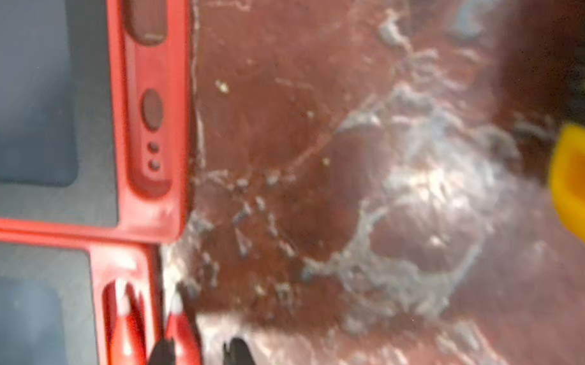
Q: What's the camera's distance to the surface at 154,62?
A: 8.5 cm
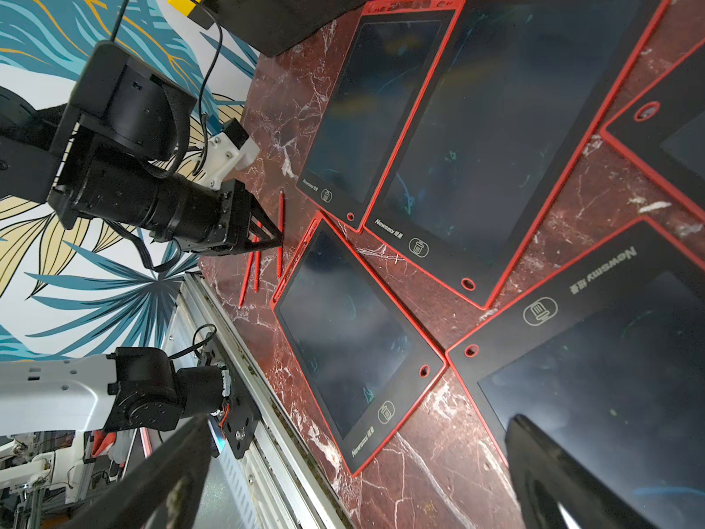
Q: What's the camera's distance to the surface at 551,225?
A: 19.3 cm
